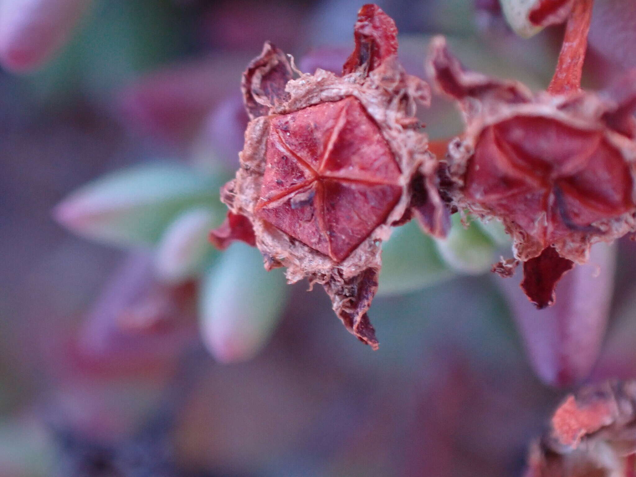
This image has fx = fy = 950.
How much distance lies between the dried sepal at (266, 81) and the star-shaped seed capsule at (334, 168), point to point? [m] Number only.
0.005
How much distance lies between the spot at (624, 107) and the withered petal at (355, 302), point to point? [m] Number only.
0.011
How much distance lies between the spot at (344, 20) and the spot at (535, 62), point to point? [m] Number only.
0.011
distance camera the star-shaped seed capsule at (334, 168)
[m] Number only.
0.031
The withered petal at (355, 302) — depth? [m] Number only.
0.033
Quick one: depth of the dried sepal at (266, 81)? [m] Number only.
0.035
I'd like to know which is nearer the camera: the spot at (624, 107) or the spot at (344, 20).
spot at (624, 107)
